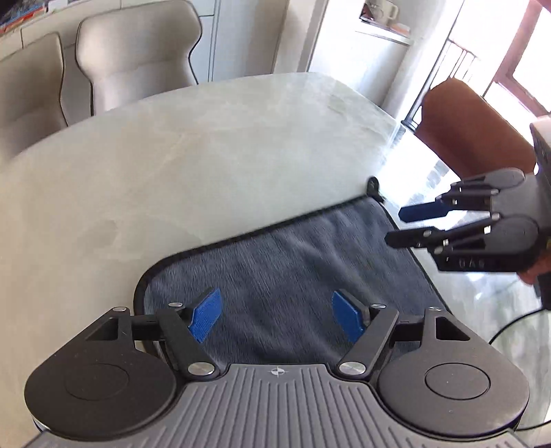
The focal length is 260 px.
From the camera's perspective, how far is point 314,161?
340 millimetres

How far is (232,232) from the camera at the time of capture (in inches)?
10.02

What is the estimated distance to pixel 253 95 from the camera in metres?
0.413

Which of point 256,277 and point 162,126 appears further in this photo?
point 162,126

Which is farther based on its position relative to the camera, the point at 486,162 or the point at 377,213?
the point at 486,162

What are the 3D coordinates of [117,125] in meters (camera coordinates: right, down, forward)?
(-0.241, -0.162, 0.312)

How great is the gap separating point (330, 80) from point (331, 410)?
643 mm

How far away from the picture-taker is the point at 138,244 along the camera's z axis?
225 mm

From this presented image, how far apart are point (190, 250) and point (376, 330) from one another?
185 millimetres

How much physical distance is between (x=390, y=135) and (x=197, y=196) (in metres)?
0.375

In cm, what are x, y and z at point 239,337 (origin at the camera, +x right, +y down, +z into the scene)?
(-2.9, 8.3, 19.1)

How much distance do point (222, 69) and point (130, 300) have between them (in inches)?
49.44

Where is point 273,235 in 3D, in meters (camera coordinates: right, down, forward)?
(-0.002, 0.002, 0.251)

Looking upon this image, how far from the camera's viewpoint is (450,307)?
0.831ft

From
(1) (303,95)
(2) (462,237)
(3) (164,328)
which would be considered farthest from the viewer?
(1) (303,95)

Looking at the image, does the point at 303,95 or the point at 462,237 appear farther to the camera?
the point at 303,95

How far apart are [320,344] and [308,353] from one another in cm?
1.3

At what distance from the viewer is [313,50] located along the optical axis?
0.989 m

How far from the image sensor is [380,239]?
10.83 inches

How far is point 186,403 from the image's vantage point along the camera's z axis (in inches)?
1.81

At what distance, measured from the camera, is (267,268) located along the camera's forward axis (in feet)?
0.753

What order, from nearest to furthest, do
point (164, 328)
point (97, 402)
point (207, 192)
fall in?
point (97, 402), point (164, 328), point (207, 192)

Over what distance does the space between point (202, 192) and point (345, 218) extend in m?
0.162
